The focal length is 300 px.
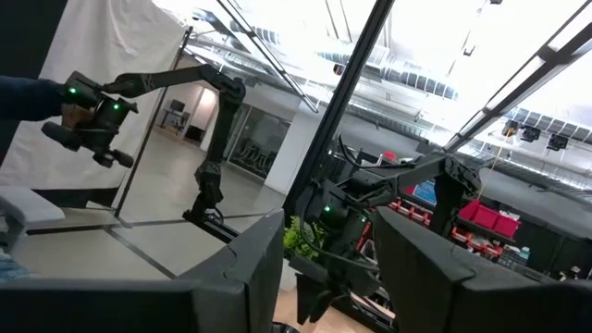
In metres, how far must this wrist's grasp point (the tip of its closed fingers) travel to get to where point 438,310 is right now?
0.050

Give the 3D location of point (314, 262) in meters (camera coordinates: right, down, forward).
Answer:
(0.025, 0.142, 0.453)

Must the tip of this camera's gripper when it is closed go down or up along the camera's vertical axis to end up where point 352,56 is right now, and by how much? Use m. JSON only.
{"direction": "up", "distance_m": 0.299}

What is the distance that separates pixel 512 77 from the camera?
2325mm

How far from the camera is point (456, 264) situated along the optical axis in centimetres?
6.4

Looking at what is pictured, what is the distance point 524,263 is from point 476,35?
2.759m

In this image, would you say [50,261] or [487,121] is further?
[487,121]

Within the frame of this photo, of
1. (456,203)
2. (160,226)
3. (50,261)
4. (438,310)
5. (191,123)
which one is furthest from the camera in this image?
(191,123)

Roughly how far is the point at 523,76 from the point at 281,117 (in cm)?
332.6

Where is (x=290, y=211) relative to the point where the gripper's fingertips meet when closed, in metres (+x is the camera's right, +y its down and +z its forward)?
(-0.026, 0.089, 0.641)

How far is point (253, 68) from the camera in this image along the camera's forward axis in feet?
16.241

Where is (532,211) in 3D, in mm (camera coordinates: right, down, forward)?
(3163, 579, 3995)

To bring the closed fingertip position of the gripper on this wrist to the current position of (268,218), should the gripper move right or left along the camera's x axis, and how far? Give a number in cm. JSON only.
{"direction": "left", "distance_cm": 2.0}

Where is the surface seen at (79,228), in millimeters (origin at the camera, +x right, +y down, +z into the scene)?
(-1563, 428, 2129)

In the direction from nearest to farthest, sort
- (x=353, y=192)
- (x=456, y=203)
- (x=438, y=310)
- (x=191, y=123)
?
(x=438, y=310) → (x=353, y=192) → (x=456, y=203) → (x=191, y=123)

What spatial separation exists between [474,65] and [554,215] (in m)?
2.419

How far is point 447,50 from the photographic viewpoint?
3.162m

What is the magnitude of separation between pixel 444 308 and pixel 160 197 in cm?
364.6

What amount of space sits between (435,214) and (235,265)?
678 millimetres

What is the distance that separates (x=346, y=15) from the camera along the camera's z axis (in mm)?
3398

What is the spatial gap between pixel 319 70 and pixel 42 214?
4.301 meters

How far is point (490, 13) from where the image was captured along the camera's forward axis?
2.532 m

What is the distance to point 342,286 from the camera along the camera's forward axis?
46.6 centimetres

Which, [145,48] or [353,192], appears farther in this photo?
[145,48]

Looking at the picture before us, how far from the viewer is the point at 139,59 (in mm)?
2074

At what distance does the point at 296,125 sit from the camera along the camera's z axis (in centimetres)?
487.3

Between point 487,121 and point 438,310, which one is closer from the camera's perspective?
point 438,310
